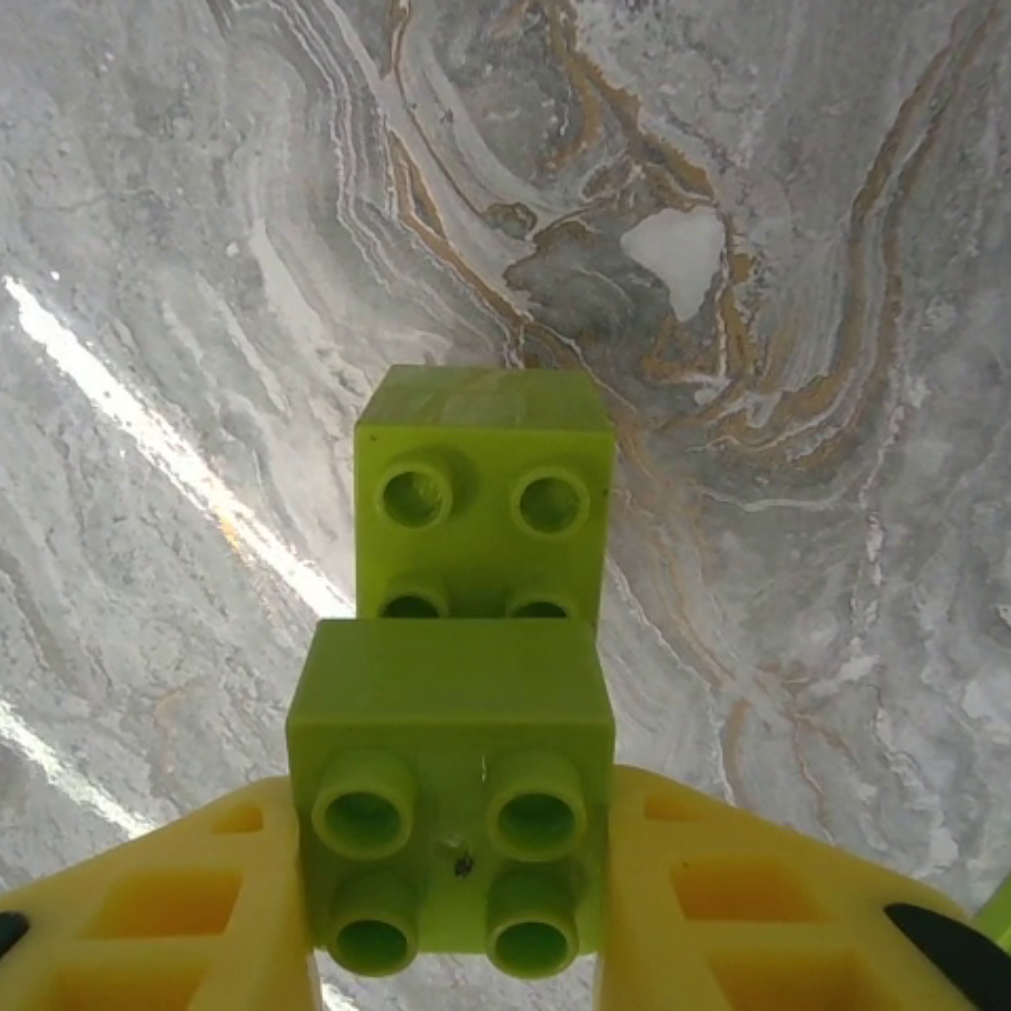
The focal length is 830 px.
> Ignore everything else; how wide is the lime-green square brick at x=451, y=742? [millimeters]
31 mm
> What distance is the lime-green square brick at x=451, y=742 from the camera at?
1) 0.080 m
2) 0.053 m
1
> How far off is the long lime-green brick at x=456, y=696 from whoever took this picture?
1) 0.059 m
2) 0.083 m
2
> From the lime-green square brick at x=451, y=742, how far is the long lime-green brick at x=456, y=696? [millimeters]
5 mm
